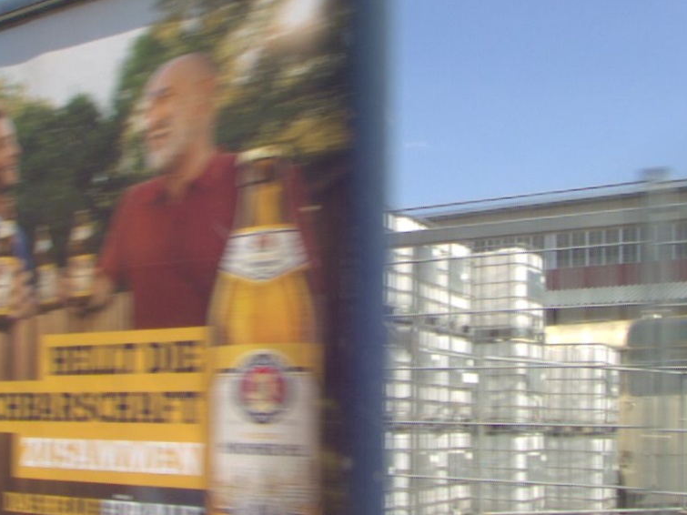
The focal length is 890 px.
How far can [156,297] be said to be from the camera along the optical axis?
13.2 ft

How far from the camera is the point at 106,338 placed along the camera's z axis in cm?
417

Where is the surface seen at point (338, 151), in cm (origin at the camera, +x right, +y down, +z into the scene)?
(-3, -39, 360)

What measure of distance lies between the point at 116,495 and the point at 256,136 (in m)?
1.67

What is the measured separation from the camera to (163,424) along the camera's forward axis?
12.9ft

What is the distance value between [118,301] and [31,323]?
0.60m

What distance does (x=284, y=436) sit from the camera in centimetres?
363

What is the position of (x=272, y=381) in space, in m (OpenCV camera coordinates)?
(-0.30, 0.50, 3.68)

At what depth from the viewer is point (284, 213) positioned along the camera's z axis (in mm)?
3722

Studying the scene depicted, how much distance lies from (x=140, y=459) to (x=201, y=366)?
1.79ft

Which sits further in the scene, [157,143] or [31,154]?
[31,154]

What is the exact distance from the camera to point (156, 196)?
4.08 meters

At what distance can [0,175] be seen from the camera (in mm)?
4664

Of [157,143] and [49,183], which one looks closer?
[157,143]

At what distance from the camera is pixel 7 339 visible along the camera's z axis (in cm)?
449

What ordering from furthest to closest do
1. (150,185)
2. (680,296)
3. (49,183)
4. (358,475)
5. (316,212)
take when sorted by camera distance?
1. (49,183)
2. (150,185)
3. (316,212)
4. (358,475)
5. (680,296)

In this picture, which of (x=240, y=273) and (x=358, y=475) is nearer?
(x=358, y=475)

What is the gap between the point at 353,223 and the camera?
3.49m

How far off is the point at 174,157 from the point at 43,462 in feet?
5.16

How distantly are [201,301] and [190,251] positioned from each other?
0.71ft

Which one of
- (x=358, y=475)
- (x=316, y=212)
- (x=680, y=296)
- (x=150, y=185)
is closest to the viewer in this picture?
(x=680, y=296)

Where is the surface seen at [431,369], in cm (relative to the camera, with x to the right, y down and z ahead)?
(33, 41, 336)

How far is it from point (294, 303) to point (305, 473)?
665mm
